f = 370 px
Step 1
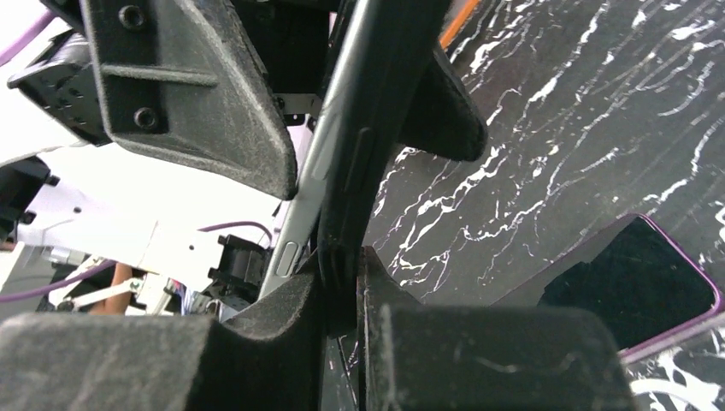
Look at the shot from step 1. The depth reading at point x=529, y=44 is 37.4 cm.
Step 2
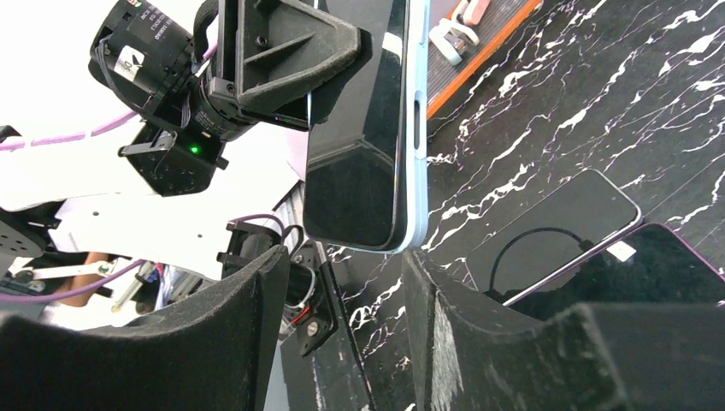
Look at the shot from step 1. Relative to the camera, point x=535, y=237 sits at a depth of 28.5 cm.
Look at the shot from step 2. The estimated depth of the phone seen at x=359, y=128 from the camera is 16.5 cm.
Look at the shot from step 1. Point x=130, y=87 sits 11.7 cm from the camera.
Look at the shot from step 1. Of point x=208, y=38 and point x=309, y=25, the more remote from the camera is point x=309, y=25.
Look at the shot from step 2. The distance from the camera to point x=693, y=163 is 27.9 cm.
